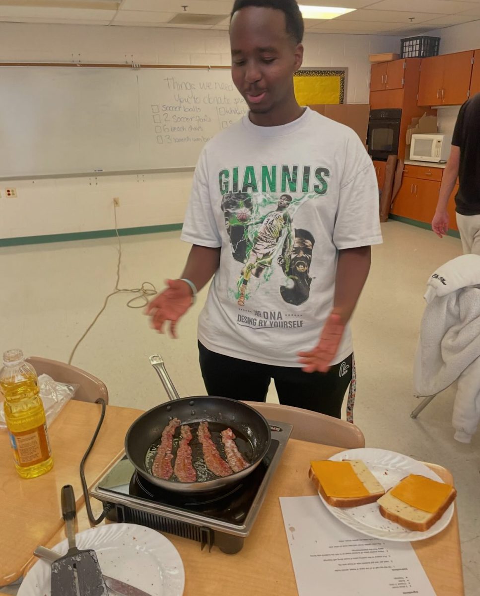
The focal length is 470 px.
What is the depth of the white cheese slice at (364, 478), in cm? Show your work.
Opposite edges: (352, 460), (379, 496)
Physical size ≈ 8.3 cm
Size in the image = √((379 - 352)² + (496 - 460)²) = 45 px
Distance = focal length · physical size / size in the image = 470 · 8.3 / 45 = 86.7 cm
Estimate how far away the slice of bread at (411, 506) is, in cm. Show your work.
Opposite edges: (389, 489), (442, 516)
Physical size ≈ 10.0 cm
Size in the image = √((442 - 389)² + (516 - 489)²) = 59 px
Distance = focal length · physical size / size in the image = 470 · 10.0 / 59 = 79.7 cm
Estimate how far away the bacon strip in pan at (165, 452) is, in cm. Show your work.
Opposite edges: (173, 418), (165, 479)
Physical size ≈ 11.5 cm
Size in the image = √((173 - 165)² + (479 - 418)²) = 62 px
Distance = focal length · physical size / size in the image = 470 · 11.5 / 62 = 87.2 cm
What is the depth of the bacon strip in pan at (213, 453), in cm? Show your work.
Opposite edges: (199, 423), (227, 476)
Physical size ≈ 11.1 cm
Size in the image = √((227 - 199)² + (476 - 423)²) = 60 px
Distance = focal length · physical size / size in the image = 470 · 11.1 / 60 = 87.0 cm
